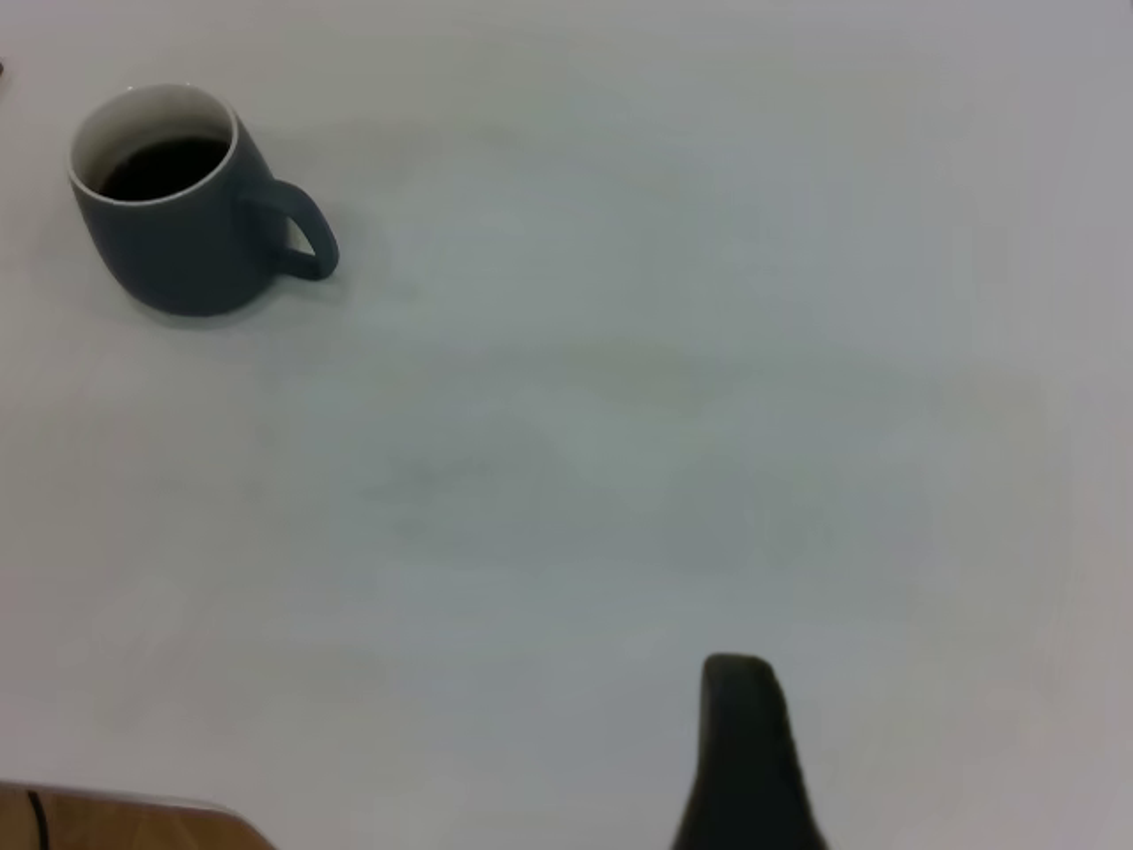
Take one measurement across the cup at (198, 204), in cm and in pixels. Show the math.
Real size: about 10.0 cm
Edge pixels: (115, 278), (257, 153)
Size in pixels = sqrt((257 - 115)^2 + (278 - 153)^2) = 189 px
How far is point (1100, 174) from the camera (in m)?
0.63
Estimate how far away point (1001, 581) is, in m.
0.50
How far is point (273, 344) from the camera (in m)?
0.57
